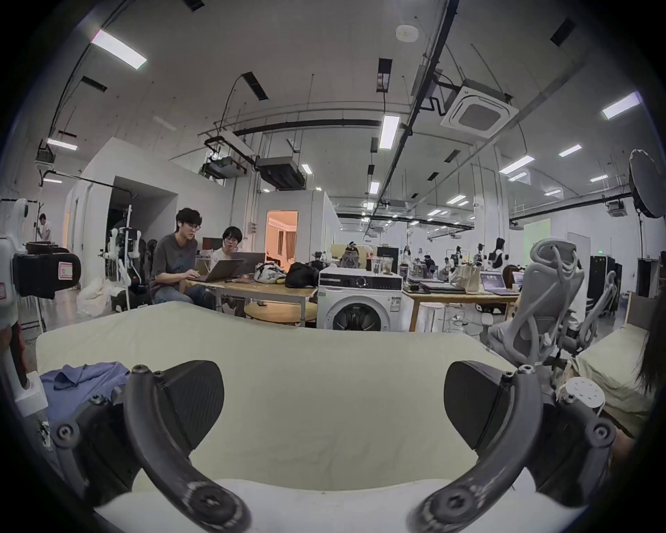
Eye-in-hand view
<question>Could you work out the distance between point (230,161) and point (263,269) in metres? Roughly is fine. Format: JSON</question>
<answer>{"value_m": 5.0}</answer>
<question>For this image, determine the depth of point (206,235). Measure in metres. Roughly is fine. Format: JSON</question>
<answer>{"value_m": 4.9}</answer>
<question>Which lies at a shorter distance from the camera: point (179,260) or point (248,230)? Format: JSON</question>
<answer>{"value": "point (179,260)"}</answer>
